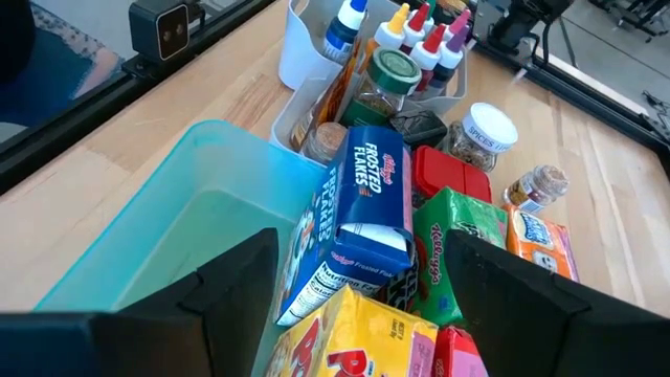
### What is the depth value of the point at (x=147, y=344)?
4.3 centimeters

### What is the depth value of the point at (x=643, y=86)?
350.6 centimeters

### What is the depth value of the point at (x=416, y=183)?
24.6 centimeters

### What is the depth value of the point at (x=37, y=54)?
58.3 centimeters

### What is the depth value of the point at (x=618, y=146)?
60.4 centimeters

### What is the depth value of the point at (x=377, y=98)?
27.5 centimeters

